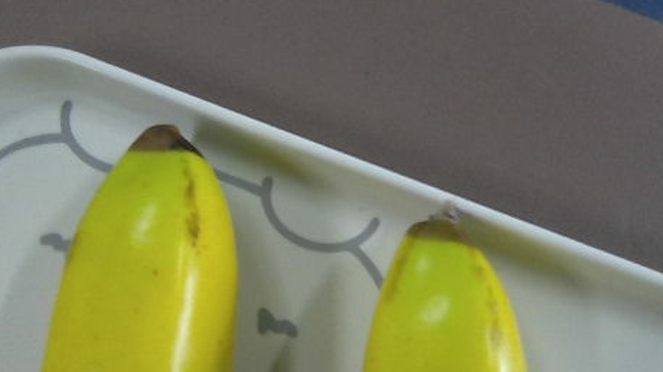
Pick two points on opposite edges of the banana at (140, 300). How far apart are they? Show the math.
Real size ≈ 3.6 cm
Edges: (60, 289), (234, 313)
Apparent size = sqrt((234 - 60)^2 + (313 - 289)^2) = 176 px
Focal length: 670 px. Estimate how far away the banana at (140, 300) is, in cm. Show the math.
Depth = focal length * real size / apparent size = 670 * 3.6 / 176 = 13.7 cm
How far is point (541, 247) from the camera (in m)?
0.167
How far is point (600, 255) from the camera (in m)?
0.165
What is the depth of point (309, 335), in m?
0.165
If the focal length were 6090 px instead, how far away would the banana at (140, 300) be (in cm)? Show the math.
Depth = focal length * real size / apparent size = 6090 * 3.6 / 176 = 124.6 cm
